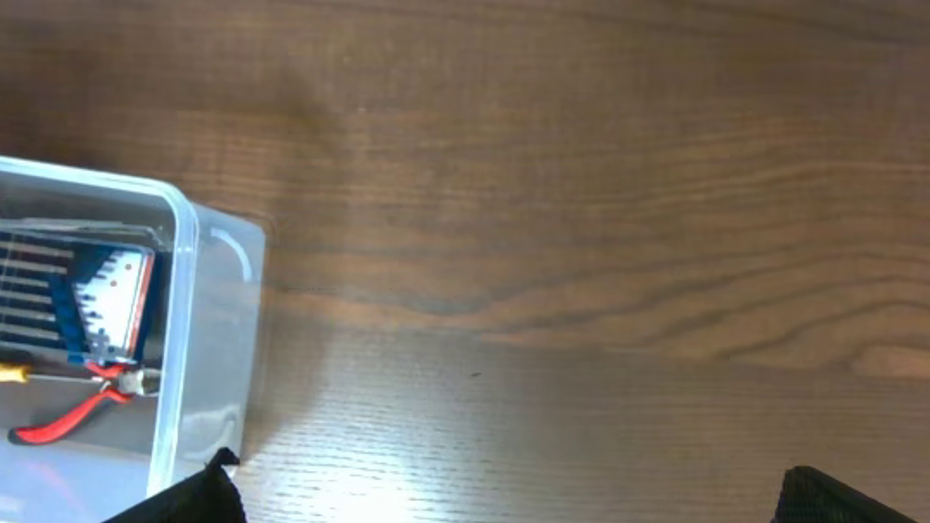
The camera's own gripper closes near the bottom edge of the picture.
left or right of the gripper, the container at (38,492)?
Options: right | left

left

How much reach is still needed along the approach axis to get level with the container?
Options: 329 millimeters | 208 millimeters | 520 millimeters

208 millimeters

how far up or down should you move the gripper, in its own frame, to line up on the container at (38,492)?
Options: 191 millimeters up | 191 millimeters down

191 millimeters down

